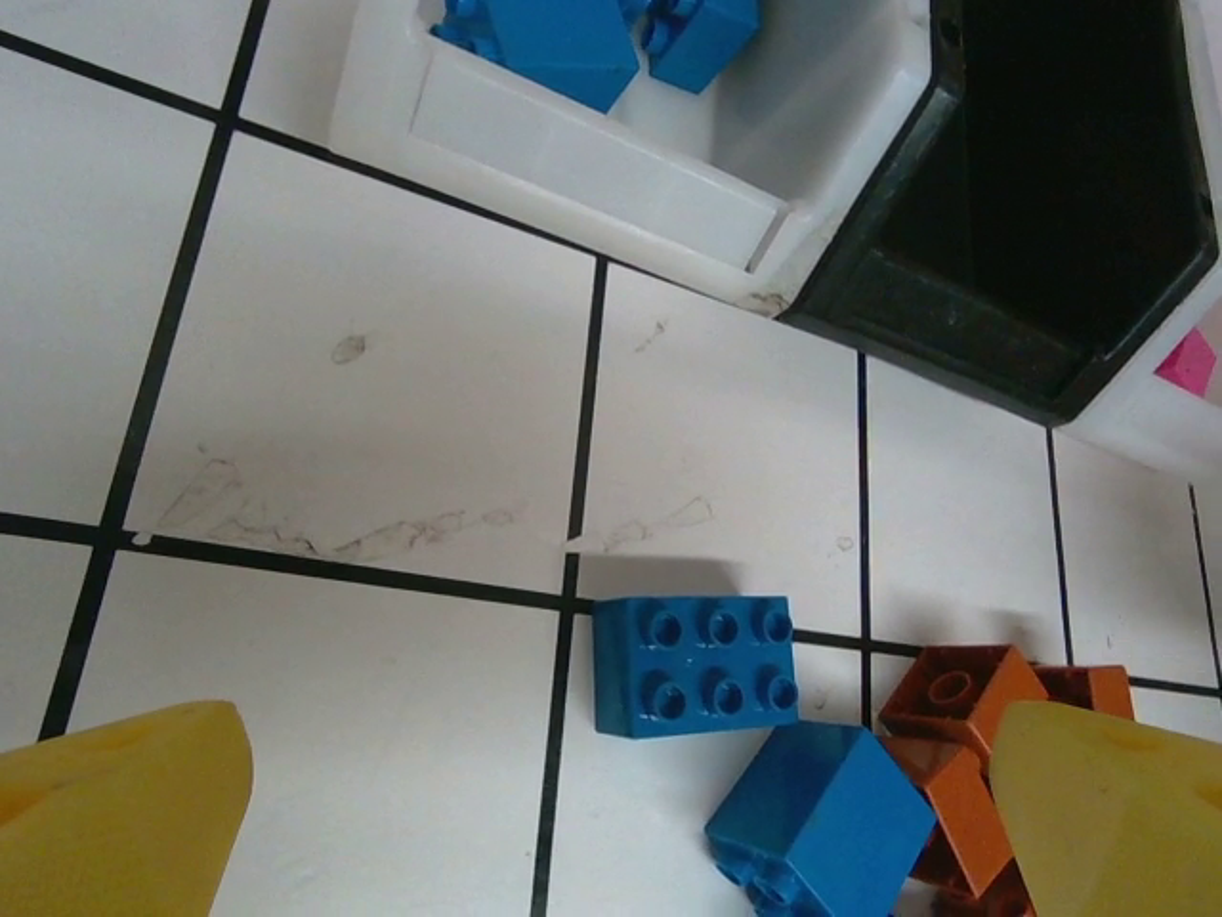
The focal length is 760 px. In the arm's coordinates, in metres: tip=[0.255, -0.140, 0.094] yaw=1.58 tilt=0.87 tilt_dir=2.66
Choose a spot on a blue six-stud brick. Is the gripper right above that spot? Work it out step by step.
Blue six-stud brick: at (697, 665)
Spot straight below the gripper: (427, 711)
Gap right in the image ≈ 0.058 m
Gap up in the image ≈ 0.009 m
Image right, in the arm's axes = (cos(yaw), sin(yaw)) = (cos(1.58), sin(1.58)) = (-0.009, 1.000)
Image up, in the arm's axes = (-sin(yaw), cos(yaw)) = (-1.000, -0.009)
Move = gap right × image right + gap up × image up = 0.058 × (-0.009, 1.000) + 0.009 × (-1.000, -0.009) = (-0.010, 0.058) m
New position = tip + move = (0.255, -0.140) + (-0.010, 0.058) = (0.245, -0.082) m
Length of the move = √((-0.010)² + 0.058²) = 0.059 m
Lined up (within 0.02 m)? 0.059 ≥ 0.02, so no
